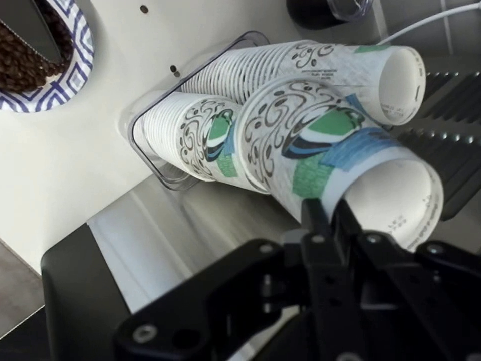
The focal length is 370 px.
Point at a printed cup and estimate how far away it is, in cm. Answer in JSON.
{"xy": [375, 73], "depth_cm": 27.1}
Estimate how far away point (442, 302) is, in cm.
8.9
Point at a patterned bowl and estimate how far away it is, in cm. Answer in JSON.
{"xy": [32, 102], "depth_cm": 40.8}
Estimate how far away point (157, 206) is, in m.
0.452
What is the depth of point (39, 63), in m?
0.427
